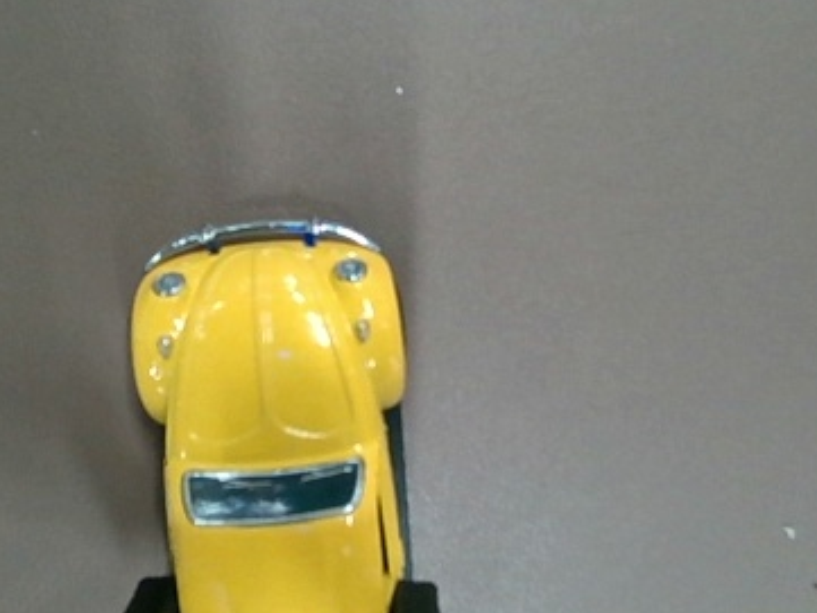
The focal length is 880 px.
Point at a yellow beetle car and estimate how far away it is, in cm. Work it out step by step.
Location: (265, 322)
Edge pixels: (166, 512), (400, 490)
Size in the image = √((400 - 166)² + (512 - 490)²) = 235 px
Physical size ≈ 3.7 cm
Depth = focal length × physical size / size in the image = 880 × 3.7 / 235 = 13.9 cm
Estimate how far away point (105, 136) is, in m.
0.154
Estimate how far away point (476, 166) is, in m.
0.162
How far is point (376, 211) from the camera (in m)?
0.161
